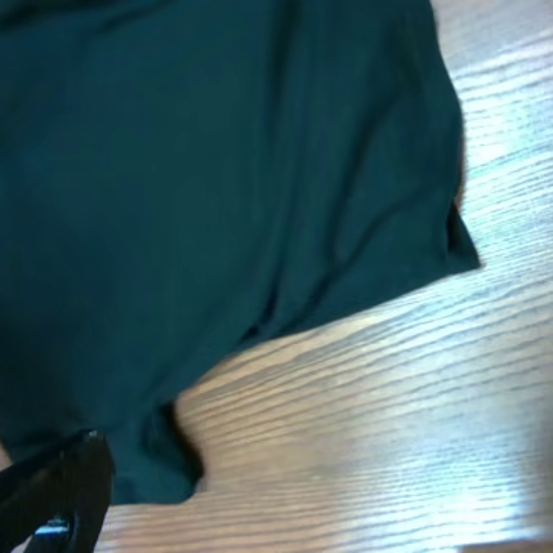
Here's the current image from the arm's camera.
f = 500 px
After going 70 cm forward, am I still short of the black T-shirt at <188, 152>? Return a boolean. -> false
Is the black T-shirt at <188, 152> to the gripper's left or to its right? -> Confirmed: left.
